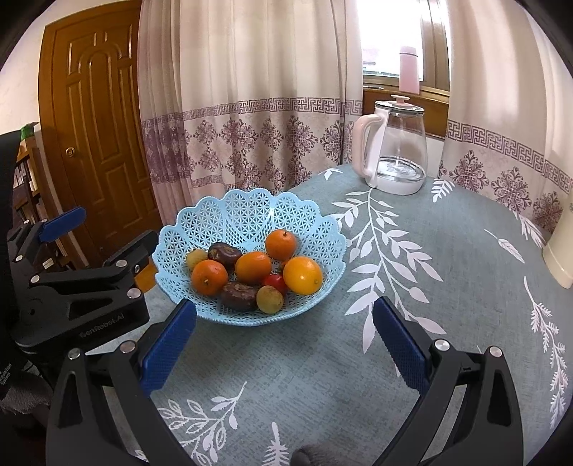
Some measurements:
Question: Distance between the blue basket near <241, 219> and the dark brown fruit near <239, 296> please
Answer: around 0.145 metres

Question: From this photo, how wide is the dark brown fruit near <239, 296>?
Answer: around 0.035 metres

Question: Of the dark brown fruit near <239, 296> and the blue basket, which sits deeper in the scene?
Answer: the blue basket

